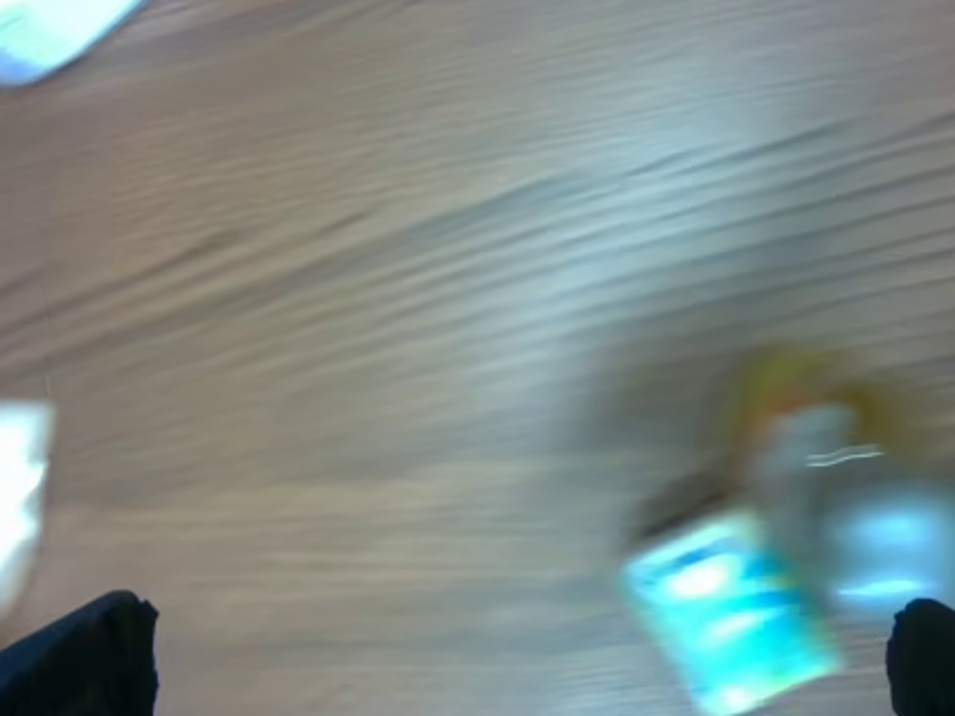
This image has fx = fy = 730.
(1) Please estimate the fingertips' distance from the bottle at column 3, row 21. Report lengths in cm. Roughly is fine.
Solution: 35
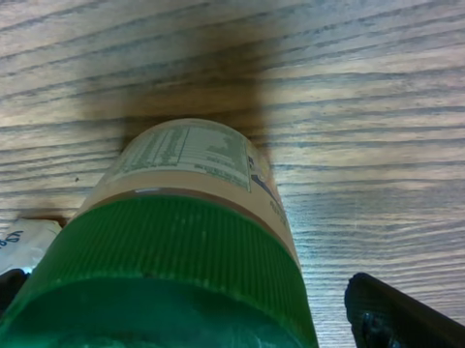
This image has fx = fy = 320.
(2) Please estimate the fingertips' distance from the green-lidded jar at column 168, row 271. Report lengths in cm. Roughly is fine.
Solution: 5
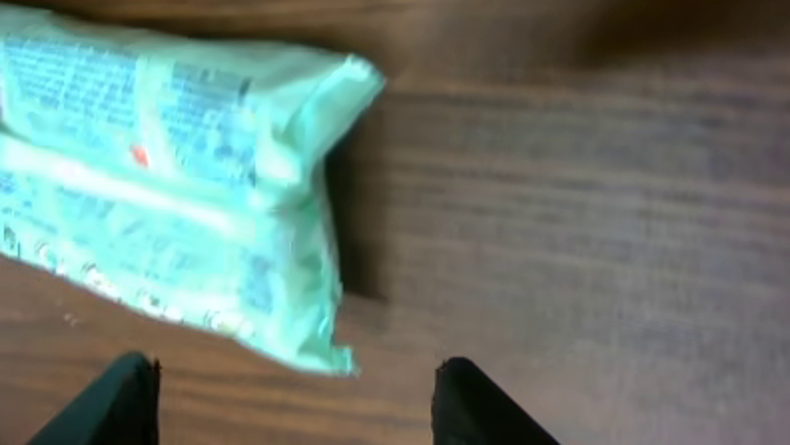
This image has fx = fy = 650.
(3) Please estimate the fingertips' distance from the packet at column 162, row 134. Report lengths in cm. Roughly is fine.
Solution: 6
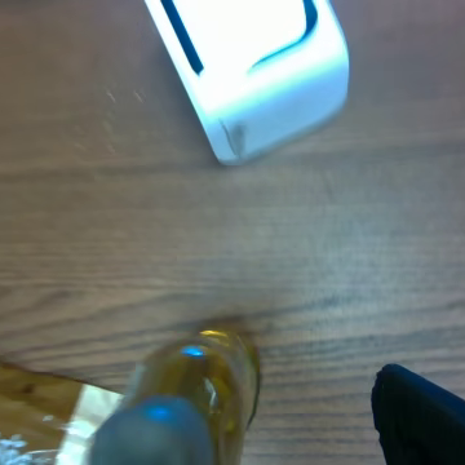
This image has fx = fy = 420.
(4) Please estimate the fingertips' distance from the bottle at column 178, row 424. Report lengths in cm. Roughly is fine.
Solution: 2
